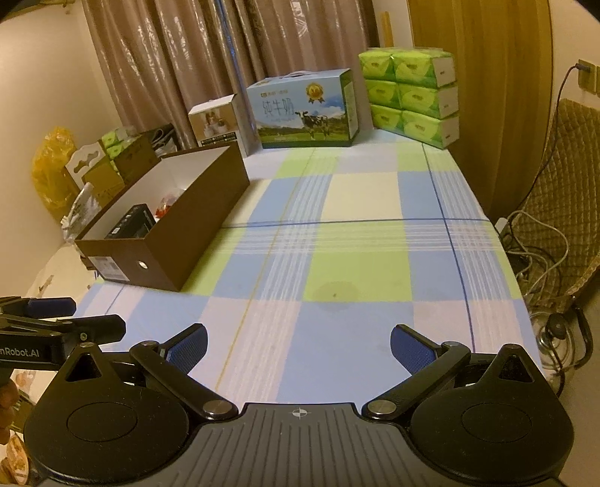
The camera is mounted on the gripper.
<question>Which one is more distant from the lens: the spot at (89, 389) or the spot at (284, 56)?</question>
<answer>spot at (284, 56)</answer>
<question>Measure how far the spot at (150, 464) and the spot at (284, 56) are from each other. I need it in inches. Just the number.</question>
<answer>67.0</answer>
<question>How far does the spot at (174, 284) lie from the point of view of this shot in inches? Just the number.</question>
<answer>16.7</answer>
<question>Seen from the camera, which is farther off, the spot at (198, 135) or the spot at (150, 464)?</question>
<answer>spot at (198, 135)</answer>
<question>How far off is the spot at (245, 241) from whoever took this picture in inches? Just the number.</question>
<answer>19.6</answer>
